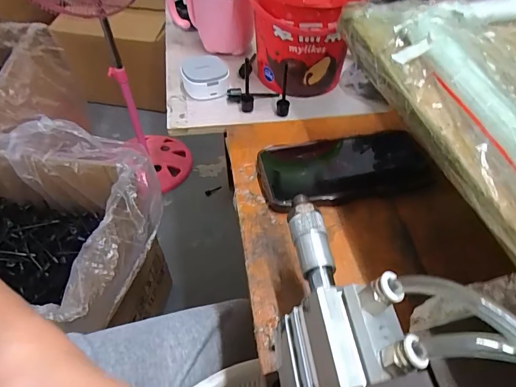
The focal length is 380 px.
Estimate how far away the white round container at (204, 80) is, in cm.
46.0
